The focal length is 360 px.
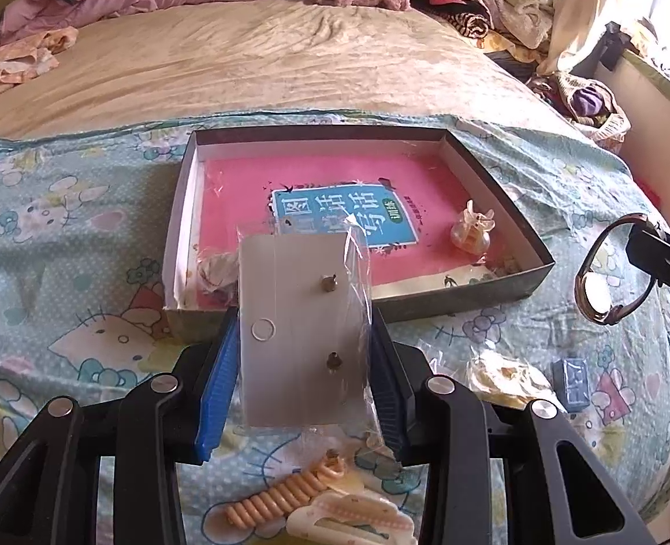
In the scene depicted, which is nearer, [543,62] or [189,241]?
[189,241]

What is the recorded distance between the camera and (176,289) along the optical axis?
0.23m

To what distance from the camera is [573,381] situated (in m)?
0.22

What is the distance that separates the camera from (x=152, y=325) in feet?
0.74

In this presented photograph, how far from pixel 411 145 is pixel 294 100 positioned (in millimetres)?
187

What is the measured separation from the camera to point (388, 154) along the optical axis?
1.310 feet

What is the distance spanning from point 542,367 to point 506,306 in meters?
0.06

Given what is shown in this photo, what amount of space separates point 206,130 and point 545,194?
416 millimetres

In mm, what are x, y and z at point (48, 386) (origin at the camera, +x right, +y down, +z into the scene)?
(-178, 80, 164)

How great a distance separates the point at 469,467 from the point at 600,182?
24.07 inches

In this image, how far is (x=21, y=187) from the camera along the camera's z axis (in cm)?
28.1

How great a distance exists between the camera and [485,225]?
296mm

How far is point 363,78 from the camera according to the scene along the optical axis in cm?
57.2

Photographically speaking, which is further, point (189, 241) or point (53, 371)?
point (189, 241)

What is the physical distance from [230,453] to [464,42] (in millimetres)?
1234

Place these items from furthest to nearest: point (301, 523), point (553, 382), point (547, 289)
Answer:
point (547, 289) > point (553, 382) > point (301, 523)

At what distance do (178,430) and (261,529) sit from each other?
0.489ft

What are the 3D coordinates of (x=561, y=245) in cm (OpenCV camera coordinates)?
(24.9, -2.2, 33.3)

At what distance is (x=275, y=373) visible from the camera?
0.348 feet

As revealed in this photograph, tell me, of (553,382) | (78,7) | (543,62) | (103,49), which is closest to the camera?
(553,382)

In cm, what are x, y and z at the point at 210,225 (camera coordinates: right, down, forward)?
(-10.7, -4.0, 29.2)

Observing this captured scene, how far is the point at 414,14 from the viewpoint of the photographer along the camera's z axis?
1.12m

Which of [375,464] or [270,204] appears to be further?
[270,204]
